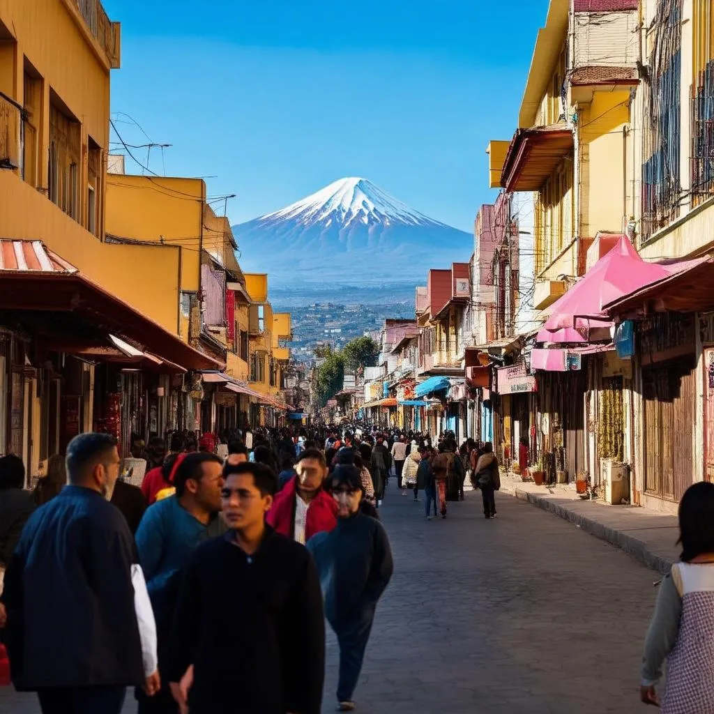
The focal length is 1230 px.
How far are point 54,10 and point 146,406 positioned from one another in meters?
13.6

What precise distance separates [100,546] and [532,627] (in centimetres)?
624

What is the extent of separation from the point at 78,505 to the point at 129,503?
9.78 feet

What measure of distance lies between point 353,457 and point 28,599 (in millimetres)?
5906

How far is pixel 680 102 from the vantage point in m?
18.3

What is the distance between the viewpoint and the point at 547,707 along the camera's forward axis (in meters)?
7.43

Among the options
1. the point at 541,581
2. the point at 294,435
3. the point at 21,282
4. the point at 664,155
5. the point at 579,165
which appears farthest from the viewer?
the point at 294,435

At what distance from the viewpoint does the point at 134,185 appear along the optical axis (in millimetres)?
35000

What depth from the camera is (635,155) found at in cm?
2212

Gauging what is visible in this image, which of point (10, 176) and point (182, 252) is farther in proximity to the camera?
point (182, 252)

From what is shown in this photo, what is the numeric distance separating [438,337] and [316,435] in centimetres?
1918

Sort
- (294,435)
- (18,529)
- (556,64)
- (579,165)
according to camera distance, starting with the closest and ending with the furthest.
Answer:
(18,529) < (579,165) < (556,64) < (294,435)

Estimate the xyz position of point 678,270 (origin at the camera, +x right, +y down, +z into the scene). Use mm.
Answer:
(4062, -1089, 15539)

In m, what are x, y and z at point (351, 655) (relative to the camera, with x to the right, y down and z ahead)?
(-0.03, 1.83, 7.51)

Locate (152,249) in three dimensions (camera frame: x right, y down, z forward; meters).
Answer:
(-4.59, -2.40, 27.53)

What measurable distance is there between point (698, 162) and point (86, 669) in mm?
14021

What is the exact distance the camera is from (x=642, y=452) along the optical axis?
21750 mm

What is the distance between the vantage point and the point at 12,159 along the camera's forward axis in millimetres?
13688

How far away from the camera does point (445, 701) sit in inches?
299

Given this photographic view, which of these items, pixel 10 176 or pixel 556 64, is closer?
pixel 10 176

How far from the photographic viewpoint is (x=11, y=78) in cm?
1445

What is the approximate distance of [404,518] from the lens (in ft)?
75.0

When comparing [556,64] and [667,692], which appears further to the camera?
[556,64]
